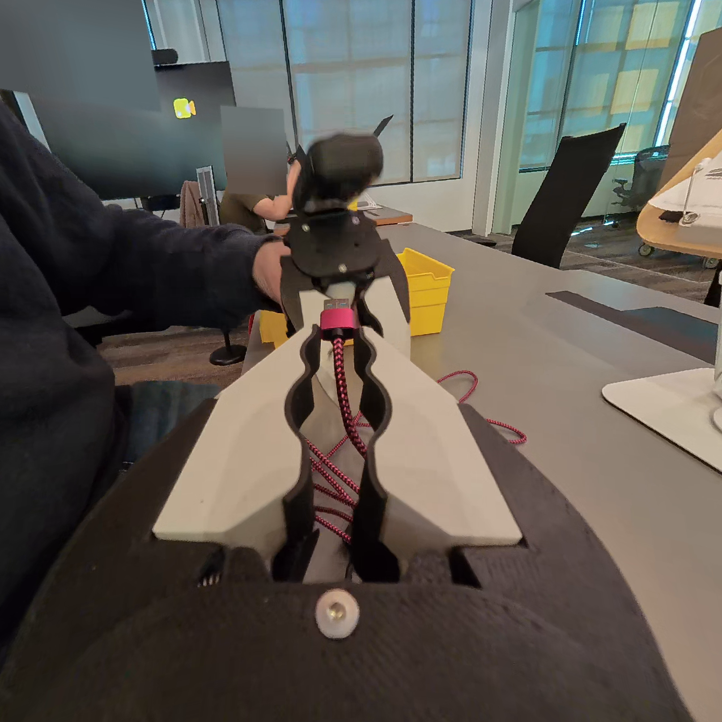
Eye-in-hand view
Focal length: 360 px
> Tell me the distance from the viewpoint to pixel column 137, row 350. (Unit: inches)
92.5
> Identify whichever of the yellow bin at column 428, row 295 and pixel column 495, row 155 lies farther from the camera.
pixel column 495, row 155
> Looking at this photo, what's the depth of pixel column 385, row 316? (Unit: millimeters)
279
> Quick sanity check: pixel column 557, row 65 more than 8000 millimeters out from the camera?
no
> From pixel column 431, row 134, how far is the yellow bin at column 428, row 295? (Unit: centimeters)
544.1
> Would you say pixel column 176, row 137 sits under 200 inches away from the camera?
yes
